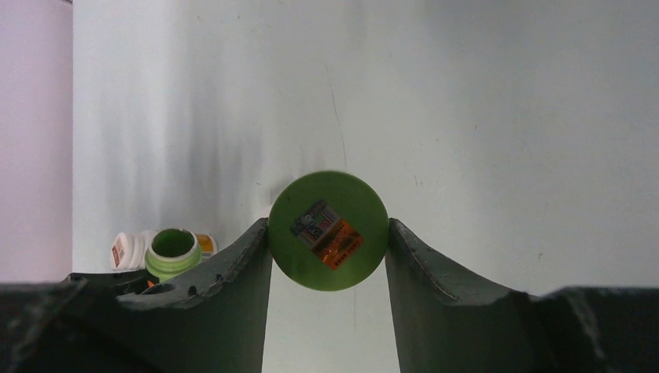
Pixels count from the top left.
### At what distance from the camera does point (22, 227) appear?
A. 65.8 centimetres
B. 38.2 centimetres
A.

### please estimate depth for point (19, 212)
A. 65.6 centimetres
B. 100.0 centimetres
A.

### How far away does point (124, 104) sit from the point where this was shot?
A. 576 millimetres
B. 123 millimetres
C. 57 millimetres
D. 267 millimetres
A.

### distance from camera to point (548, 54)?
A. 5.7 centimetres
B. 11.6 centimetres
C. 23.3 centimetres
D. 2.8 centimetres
C.

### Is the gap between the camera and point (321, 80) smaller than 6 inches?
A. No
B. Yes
A.

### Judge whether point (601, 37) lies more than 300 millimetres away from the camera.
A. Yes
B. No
B.

